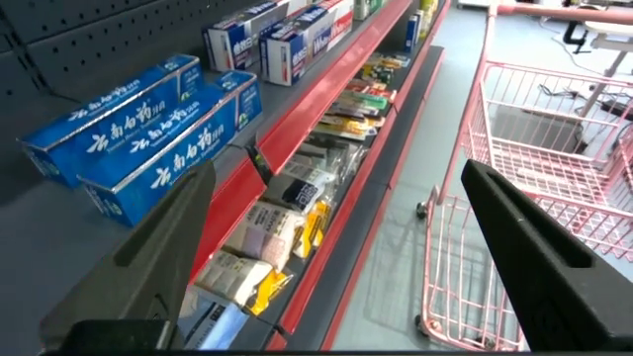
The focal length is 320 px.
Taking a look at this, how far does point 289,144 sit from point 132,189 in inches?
6.73

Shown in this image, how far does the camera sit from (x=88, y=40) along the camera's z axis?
1.465 ft

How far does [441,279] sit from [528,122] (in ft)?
4.349

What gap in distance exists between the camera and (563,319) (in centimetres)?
7.6

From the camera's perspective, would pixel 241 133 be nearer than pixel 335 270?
Yes

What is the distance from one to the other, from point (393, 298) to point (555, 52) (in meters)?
2.765

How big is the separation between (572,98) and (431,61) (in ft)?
3.369

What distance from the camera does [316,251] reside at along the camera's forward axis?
72.6cm

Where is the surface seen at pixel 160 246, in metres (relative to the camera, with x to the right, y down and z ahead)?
(-0.041, 0.016, 0.084)

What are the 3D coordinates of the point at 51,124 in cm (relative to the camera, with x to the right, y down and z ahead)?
(-22.7, -5.1, 27.4)

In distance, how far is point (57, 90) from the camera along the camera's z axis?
0.425 meters

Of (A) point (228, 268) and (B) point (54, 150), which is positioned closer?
(B) point (54, 150)

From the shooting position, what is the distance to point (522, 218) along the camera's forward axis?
3.76 inches

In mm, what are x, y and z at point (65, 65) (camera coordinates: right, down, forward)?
(-337, -158, 428)

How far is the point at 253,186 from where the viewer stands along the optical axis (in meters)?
0.316

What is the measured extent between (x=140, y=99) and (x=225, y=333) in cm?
43.0

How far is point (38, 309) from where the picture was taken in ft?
0.679

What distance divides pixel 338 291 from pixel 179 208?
102.7 cm

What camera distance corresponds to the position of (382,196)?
1340 mm

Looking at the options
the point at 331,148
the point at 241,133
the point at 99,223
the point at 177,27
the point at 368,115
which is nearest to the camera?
the point at 99,223

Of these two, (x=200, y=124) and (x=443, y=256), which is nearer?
(x=200, y=124)

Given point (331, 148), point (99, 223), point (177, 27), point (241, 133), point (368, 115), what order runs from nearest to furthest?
point (99, 223), point (241, 133), point (177, 27), point (331, 148), point (368, 115)

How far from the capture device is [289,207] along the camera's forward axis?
27.94 inches
